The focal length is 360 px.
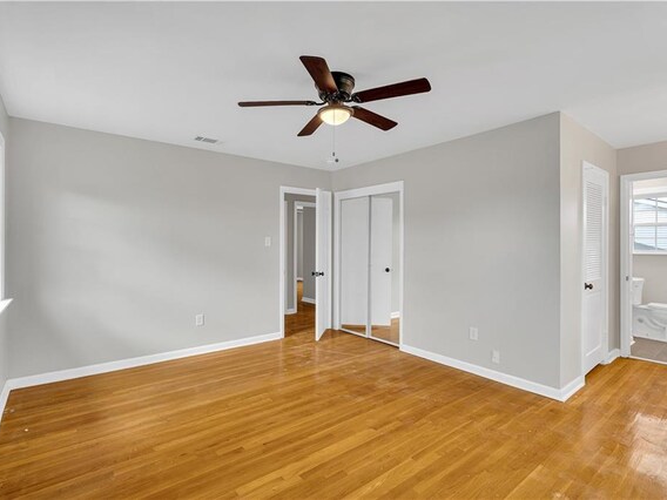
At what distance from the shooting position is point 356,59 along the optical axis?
2.21 m

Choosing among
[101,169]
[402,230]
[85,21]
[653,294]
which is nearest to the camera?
[85,21]

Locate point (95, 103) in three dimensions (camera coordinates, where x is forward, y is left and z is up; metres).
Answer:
(3.01, 1.96, 1.20)

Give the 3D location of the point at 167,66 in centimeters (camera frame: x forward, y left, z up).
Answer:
(235, 107, 119)

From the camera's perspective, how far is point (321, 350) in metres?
4.53

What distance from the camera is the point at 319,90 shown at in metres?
2.20

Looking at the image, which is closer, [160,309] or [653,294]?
[160,309]

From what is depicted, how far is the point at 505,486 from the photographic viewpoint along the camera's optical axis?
198 centimetres

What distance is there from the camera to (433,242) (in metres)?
4.11

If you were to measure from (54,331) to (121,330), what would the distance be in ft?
1.84

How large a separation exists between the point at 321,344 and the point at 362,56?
11.7ft

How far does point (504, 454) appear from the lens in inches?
89.7

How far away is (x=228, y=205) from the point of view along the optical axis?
4.60 metres

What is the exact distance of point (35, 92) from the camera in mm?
2800

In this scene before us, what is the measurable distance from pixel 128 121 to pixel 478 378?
4.17 m

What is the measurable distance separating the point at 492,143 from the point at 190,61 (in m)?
2.77

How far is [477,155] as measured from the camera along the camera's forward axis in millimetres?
3690

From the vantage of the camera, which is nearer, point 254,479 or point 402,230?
point 254,479

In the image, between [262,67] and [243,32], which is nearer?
[243,32]

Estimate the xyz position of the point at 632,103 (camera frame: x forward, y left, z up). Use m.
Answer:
(2.87, -2.39, 1.17)

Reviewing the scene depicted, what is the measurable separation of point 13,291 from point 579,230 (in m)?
5.18

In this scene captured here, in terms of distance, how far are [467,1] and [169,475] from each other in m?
2.95

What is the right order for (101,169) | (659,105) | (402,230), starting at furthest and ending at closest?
(402,230) → (101,169) → (659,105)
